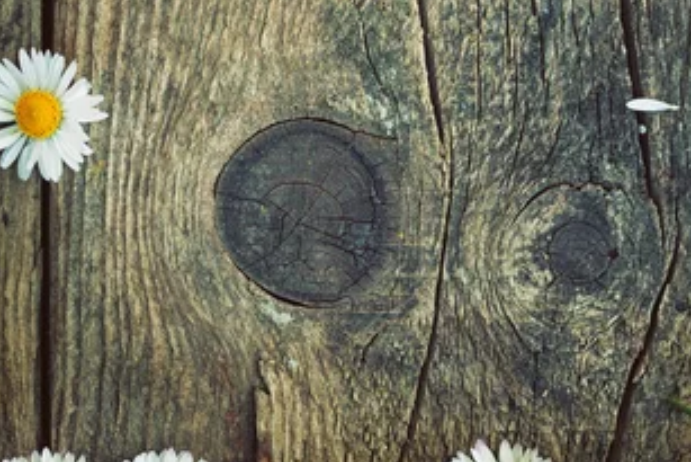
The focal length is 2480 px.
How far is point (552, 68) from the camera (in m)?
0.44
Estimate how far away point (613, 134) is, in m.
0.44
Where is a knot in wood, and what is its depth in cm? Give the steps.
Position in the image: (304, 210)
Edges: (300, 118), (316, 305)
Span in pixels = sqrt((316 - 300)^2 + (305 - 118)^2) = 188 px
Actual span ≈ 3.3 cm
Distance = focal length * actual span / span in pixels = 2480 * 3.3 / 188 = 43.5 cm
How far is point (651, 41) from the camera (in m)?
0.44
